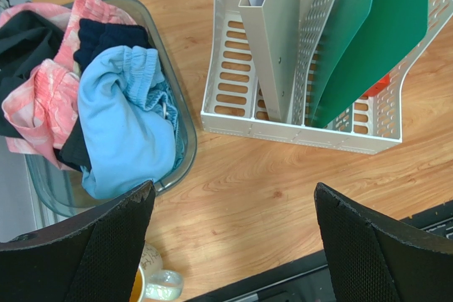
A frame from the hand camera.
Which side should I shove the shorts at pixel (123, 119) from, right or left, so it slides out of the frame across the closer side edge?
Right.
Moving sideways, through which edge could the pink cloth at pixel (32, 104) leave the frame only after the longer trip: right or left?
Right.
